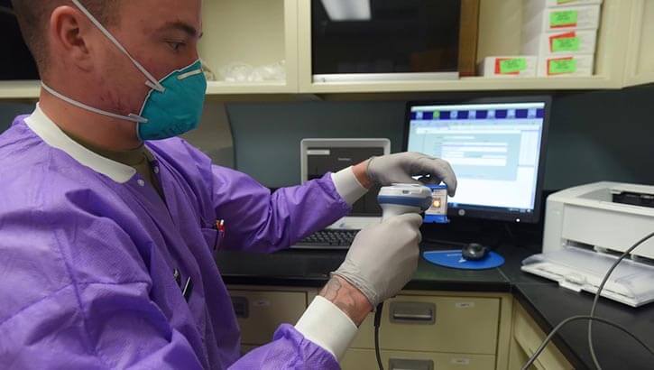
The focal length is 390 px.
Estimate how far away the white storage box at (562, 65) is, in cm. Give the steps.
Endpoints: (537, 65), (594, 65)
Actual span ≈ 16.5 cm
Span in the image = 594 − 537 = 57 px
Depth = focal length × actual span / span in the image = 390 × 16.5 / 57 = 112.9 cm
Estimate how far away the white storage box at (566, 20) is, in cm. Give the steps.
Endpoints: (524, 21), (600, 16)
Actual span ≈ 22.1 cm
Span in the image = √((600 − 524)² + (21 − 16)²) = 76 px
Depth = focal length × actual span / span in the image = 390 × 22.1 / 76 = 113.4 cm
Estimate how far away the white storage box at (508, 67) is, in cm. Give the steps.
Endpoints: (480, 67), (537, 65)
Actual span ≈ 17.2 cm
Span in the image = √((537 − 480)² + (67 − 65)²) = 57 px
Depth = focal length × actual span / span in the image = 390 × 17.2 / 57 = 117.7 cm
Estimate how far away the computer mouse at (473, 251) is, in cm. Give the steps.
Endpoints: (461, 251), (489, 251)
Actual span ≈ 8.2 cm
Span in the image = 489 − 461 = 28 px
Depth = focal length × actual span / span in the image = 390 × 8.2 / 28 = 114.2 cm
